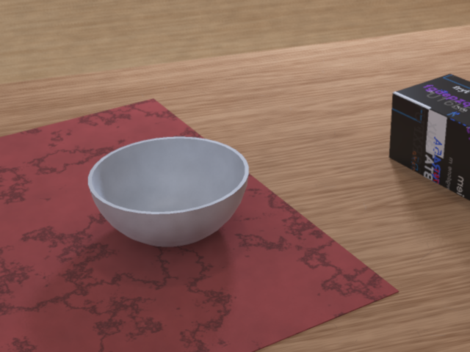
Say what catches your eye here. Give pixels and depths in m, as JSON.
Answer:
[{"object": "bowl", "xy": [169, 188], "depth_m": 0.742}]

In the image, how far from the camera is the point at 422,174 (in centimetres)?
77.1

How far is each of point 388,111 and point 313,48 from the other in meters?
0.206

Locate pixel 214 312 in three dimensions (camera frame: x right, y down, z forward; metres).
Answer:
(-0.015, 0.098, 0.607)

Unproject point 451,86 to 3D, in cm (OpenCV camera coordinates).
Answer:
(19.9, -8.2, 77.8)

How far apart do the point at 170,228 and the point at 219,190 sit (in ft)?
0.323

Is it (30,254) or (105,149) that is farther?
(105,149)

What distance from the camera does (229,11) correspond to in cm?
324.1

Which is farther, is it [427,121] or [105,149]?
[105,149]

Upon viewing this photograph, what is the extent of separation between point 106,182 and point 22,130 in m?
0.221

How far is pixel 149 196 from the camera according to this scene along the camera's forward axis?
0.735 meters

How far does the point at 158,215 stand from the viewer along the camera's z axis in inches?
24.76

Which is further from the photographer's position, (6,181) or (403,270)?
(6,181)

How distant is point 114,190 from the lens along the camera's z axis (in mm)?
716

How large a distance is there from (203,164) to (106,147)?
0.491 feet

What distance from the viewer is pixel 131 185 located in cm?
73.1

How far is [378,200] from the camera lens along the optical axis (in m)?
0.737

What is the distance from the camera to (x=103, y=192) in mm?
701
